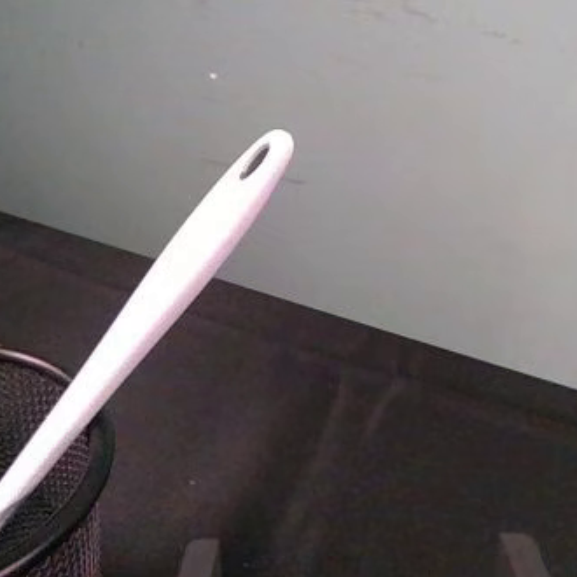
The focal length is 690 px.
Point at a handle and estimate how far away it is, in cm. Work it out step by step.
Location: (217, 224)
Opposite edges: (113, 320), (151, 348)
Size in the image = √((151 - 113)² + (348 - 320)²) = 47 px
True size ≈ 1.1 cm
Depth = focal length · true size / size in the image = 690 · 1.1 / 47 = 16.1 cm
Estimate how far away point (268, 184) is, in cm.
14.8
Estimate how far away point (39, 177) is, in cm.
85.2
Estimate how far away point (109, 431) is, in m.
0.176
